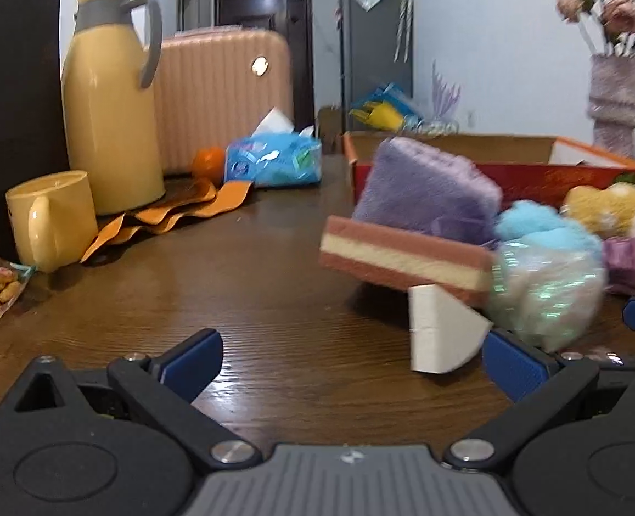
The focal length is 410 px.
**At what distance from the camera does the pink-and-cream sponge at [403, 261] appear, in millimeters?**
220 millimeters.

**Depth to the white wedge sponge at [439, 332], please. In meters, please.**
0.192 meters.

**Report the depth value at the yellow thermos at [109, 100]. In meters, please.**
0.446 meters.

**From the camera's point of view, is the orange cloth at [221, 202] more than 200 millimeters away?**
Yes.

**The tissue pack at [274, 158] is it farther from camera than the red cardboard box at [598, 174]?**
Yes.

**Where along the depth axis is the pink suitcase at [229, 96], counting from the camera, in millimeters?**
619 millimeters.

